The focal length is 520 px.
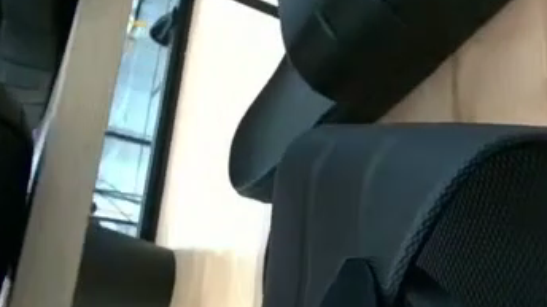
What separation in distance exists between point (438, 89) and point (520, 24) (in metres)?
0.046

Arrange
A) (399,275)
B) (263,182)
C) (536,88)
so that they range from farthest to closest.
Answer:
(263,182), (536,88), (399,275)

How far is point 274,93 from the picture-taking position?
1.049 ft

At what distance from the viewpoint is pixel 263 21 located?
460 mm

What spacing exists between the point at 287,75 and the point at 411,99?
9.0cm

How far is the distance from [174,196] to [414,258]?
1.689 ft

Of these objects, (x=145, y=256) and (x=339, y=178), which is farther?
(x=145, y=256)

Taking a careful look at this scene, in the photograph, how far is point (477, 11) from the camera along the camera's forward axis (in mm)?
201

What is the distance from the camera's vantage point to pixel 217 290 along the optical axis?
410 millimetres

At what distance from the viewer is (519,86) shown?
0.604 ft

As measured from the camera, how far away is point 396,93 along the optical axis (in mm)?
237

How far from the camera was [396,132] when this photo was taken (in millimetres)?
125

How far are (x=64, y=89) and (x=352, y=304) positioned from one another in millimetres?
90

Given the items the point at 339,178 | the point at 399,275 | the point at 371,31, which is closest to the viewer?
the point at 399,275

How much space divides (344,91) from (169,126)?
18.66 inches

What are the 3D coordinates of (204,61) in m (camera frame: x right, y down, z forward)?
(-0.076, -0.103, 0.606)

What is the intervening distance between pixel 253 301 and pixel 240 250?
0.050 meters

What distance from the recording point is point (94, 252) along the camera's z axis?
49.1 cm

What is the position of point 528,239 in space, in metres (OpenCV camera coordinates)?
(0.060, 0.020, 0.114)

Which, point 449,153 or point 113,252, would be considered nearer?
point 449,153

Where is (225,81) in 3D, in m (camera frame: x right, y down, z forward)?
(-0.045, -0.068, 0.515)

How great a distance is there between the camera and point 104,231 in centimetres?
52.0

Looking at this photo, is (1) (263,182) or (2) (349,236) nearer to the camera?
(2) (349,236)
